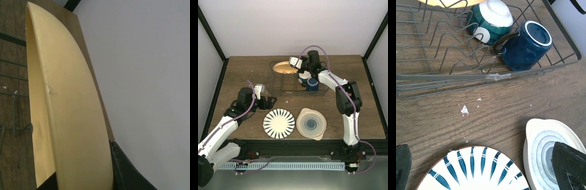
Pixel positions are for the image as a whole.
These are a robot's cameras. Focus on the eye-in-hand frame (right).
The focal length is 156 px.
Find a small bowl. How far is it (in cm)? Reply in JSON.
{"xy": [492, 18], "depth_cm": 33.9}
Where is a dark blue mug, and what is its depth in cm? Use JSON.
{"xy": [526, 45], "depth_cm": 32.0}
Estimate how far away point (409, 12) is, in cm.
33.5
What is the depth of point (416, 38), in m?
0.32
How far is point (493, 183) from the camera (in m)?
0.25
